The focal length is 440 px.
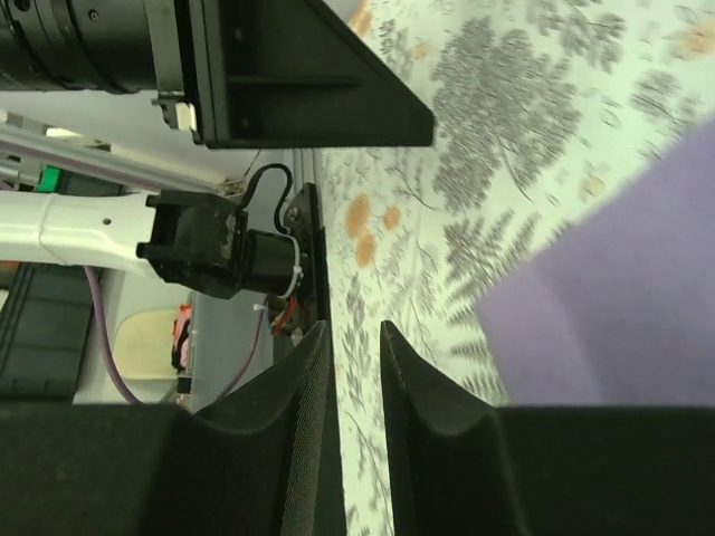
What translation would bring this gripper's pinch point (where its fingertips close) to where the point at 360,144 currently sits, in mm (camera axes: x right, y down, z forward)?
(2, -69, 22)

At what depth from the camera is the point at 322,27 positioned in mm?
157

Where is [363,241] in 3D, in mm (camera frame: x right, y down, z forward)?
(5, -26, 369)

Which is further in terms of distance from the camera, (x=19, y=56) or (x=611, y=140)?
(x=611, y=140)

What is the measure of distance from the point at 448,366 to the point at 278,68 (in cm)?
18.1

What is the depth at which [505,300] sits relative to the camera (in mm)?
230

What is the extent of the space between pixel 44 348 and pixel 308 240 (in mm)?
2020

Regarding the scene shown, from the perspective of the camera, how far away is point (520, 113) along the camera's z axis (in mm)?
248

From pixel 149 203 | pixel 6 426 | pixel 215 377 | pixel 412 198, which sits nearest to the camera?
pixel 6 426

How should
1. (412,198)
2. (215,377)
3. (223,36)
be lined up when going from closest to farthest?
(223,36) < (412,198) < (215,377)

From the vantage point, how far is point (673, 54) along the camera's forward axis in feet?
0.598

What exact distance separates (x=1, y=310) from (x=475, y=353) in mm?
2335

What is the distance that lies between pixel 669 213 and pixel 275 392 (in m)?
0.167

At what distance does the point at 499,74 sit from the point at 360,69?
0.145 metres

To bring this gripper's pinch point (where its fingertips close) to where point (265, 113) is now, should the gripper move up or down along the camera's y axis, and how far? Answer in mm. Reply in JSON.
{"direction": "up", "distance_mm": 80}

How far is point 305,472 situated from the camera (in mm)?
92

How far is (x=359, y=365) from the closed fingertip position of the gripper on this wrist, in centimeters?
19.6

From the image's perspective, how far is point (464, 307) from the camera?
0.839 ft

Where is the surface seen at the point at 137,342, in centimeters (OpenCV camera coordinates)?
(-106.2, 33.4, 210.7)

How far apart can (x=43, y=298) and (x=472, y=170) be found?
232.0 centimetres

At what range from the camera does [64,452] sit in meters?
0.033

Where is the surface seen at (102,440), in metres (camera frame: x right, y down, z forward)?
(-0.019, 0.013, 0.033)

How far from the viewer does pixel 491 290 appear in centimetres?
24.0

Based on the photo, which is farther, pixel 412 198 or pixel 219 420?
pixel 412 198

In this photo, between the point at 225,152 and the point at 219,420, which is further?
the point at 225,152

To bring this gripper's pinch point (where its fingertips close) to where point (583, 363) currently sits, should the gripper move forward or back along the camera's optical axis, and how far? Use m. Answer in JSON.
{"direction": "forward", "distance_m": 0.035}

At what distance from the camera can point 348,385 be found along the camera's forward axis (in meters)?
0.345
